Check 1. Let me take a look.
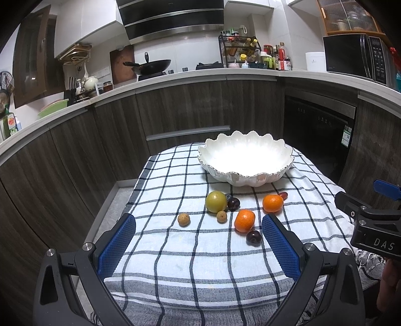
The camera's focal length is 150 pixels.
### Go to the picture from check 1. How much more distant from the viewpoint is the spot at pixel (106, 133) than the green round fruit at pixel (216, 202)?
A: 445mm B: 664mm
B

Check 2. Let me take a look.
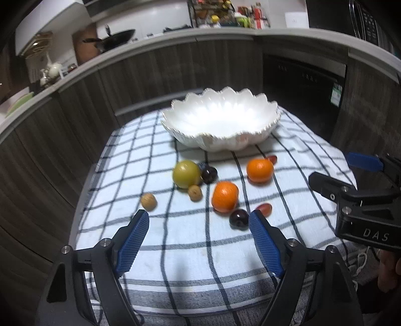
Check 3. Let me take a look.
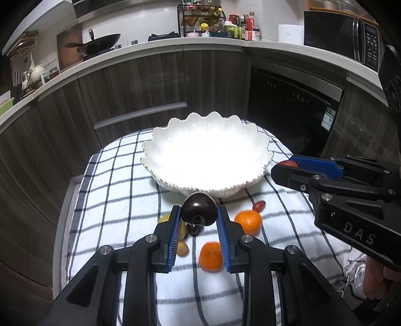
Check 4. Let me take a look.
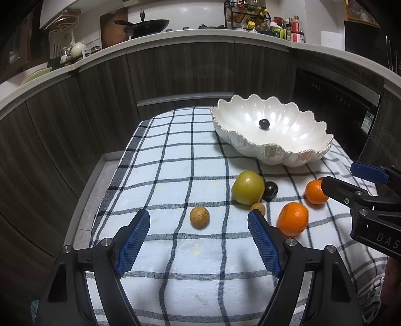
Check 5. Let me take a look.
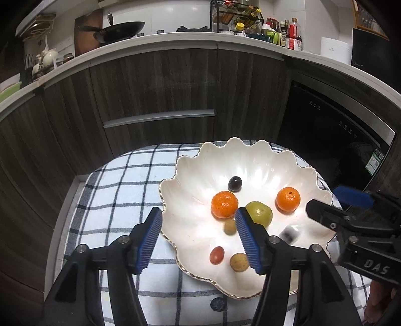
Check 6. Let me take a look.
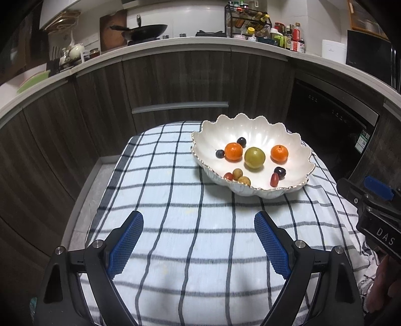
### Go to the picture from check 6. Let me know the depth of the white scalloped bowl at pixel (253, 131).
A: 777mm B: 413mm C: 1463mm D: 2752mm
B

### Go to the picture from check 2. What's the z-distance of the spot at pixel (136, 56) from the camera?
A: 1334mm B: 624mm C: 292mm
B

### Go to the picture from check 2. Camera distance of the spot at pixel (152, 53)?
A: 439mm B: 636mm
B

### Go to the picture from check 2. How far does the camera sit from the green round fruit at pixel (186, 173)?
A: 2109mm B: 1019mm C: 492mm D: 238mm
D

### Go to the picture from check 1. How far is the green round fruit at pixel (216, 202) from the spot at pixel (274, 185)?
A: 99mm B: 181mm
B

